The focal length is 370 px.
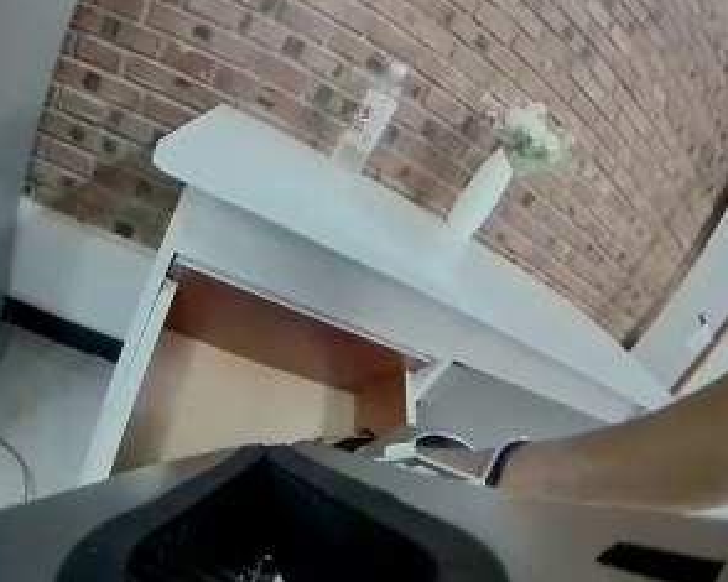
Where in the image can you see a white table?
(380, 229)

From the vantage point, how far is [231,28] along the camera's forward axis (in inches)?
23.23

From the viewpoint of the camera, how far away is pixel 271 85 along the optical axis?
0.674m

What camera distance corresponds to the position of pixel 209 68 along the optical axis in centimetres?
61.5

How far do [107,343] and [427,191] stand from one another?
0.890 m

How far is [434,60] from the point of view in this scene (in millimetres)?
749

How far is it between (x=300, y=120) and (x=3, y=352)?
2.897 feet

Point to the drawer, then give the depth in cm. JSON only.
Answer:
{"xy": [256, 380], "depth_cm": 41.1}

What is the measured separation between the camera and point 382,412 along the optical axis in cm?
43.8

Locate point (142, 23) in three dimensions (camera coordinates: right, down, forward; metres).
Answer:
(-0.395, -0.520, 0.523)

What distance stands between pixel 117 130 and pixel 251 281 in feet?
1.964

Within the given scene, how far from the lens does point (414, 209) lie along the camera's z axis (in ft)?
2.583

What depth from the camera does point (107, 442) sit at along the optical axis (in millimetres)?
210

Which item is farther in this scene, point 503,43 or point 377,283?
point 503,43

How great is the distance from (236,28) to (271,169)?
0.512 metres

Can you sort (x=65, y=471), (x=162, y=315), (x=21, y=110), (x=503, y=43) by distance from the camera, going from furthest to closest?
(x=503, y=43)
(x=65, y=471)
(x=21, y=110)
(x=162, y=315)

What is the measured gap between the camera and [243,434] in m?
0.369

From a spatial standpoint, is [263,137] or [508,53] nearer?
[263,137]

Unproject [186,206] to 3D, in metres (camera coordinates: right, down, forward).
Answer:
(-0.129, -0.063, 0.249)
